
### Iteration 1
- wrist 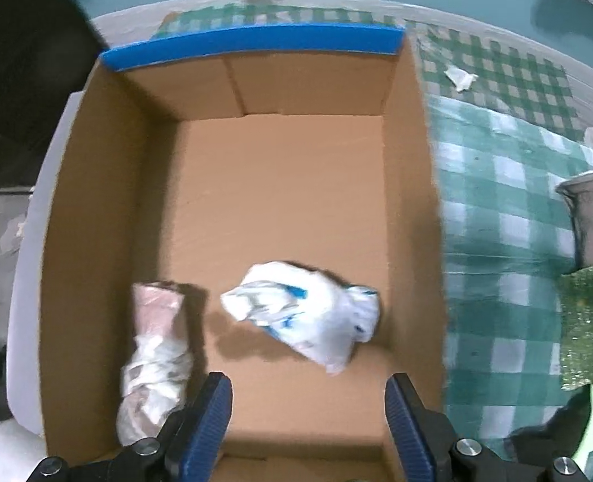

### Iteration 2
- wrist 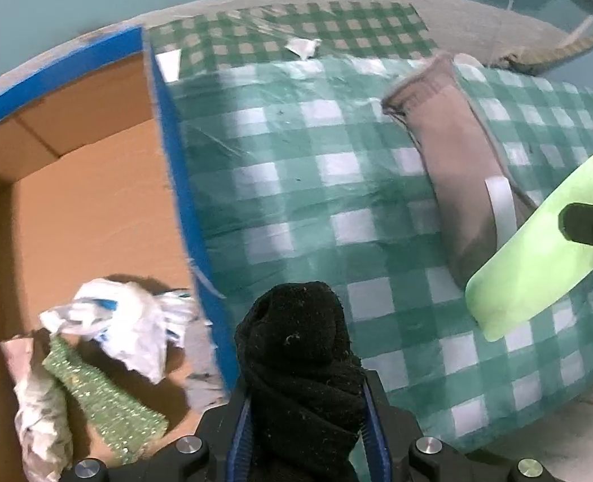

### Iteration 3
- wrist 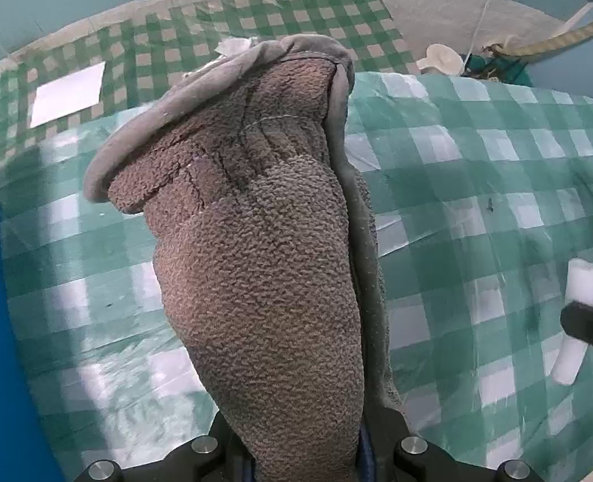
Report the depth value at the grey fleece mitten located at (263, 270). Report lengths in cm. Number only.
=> 7.4
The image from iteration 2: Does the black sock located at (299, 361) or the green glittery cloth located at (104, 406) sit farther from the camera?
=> green glittery cloth
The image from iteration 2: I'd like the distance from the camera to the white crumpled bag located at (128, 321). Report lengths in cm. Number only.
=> 20.7
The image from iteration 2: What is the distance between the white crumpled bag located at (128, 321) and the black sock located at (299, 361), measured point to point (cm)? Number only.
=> 16.2
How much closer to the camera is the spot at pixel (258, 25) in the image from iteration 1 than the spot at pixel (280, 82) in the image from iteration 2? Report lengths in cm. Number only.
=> 11.0
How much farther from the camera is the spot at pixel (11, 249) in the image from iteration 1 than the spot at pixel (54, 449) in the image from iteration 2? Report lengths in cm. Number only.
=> 86.8
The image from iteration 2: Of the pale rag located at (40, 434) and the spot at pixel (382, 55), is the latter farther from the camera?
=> Yes
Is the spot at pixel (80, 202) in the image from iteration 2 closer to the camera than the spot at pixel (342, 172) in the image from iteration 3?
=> No
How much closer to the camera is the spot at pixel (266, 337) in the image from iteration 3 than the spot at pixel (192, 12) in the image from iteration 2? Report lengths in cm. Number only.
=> 65.0
